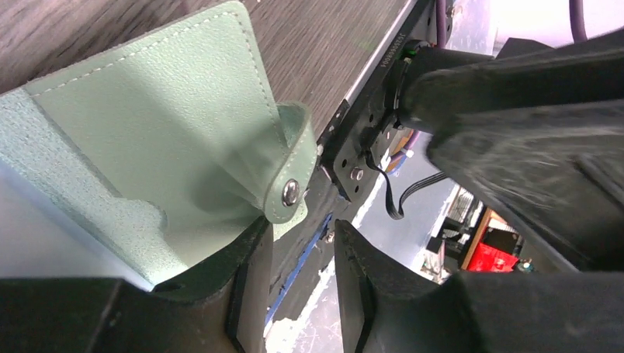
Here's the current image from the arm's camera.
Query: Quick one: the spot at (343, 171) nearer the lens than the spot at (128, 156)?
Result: Nope.
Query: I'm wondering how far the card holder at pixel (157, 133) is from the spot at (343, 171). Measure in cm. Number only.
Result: 15.1
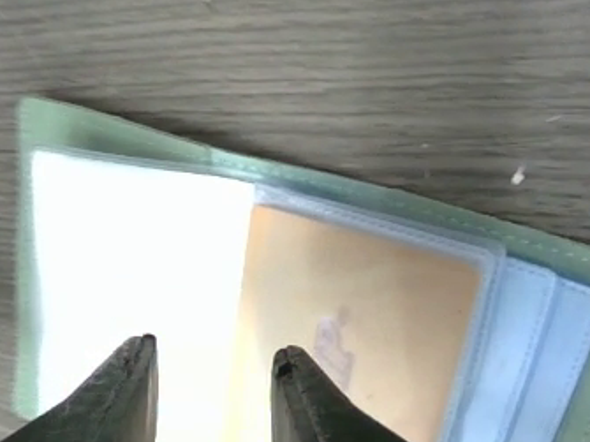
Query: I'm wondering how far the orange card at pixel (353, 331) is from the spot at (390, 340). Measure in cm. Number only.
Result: 0.9
